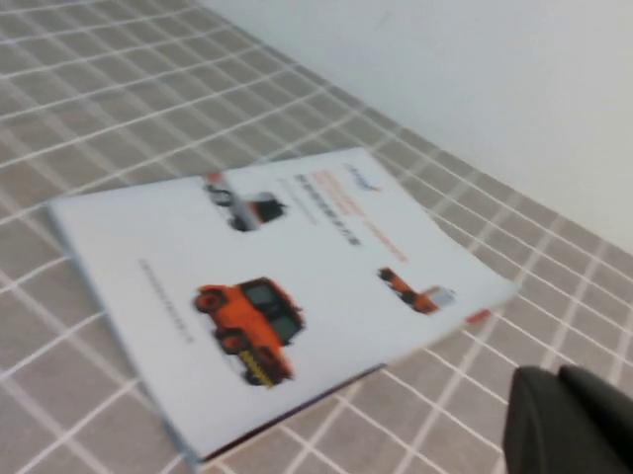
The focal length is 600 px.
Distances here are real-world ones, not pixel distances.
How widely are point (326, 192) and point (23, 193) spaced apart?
0.232m

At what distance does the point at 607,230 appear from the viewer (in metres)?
0.601

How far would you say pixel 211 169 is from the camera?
490 mm

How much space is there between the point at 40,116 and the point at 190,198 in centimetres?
13.8

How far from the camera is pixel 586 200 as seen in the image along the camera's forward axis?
0.597m

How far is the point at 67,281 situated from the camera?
1.194ft

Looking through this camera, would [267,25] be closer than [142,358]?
No

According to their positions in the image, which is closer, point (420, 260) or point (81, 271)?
point (81, 271)

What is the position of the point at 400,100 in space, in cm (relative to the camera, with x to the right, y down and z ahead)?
(9.2, -16.2, 64.9)

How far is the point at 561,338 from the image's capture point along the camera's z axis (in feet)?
1.543

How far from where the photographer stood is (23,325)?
0.333 meters

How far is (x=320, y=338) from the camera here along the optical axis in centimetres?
39.1

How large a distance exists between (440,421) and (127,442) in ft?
0.611

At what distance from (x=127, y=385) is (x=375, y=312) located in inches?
6.97

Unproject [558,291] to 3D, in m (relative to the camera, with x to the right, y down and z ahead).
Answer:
(0.208, 0.036, 0.516)

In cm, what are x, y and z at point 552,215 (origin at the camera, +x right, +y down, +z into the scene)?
(24.0, -3.5, 61.1)

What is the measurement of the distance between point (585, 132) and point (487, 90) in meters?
0.100

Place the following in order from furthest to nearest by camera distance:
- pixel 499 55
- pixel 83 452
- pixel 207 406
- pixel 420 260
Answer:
1. pixel 499 55
2. pixel 420 260
3. pixel 207 406
4. pixel 83 452

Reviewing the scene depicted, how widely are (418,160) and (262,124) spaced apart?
0.164 metres

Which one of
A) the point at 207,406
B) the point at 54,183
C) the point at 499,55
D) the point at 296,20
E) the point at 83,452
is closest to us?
the point at 83,452

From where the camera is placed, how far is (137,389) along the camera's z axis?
0.326 meters

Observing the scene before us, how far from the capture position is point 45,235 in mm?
385

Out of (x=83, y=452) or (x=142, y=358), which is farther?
(x=142, y=358)
